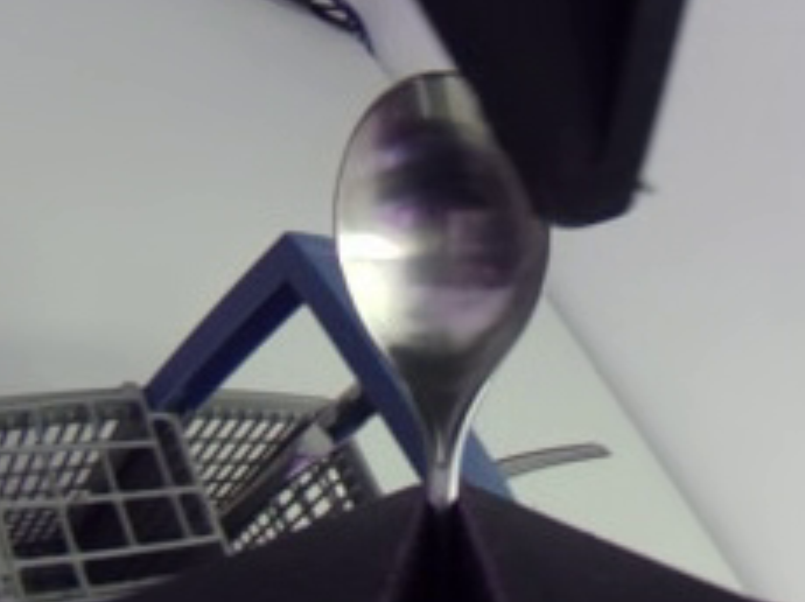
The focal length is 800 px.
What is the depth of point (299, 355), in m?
0.503
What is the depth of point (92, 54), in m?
0.571
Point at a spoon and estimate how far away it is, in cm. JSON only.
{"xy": [439, 232], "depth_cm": 10.9}
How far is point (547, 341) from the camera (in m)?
0.741
